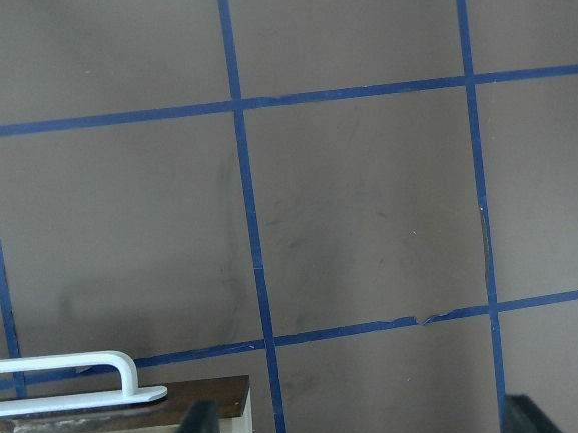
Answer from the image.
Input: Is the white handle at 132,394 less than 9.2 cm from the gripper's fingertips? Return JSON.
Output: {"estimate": false}
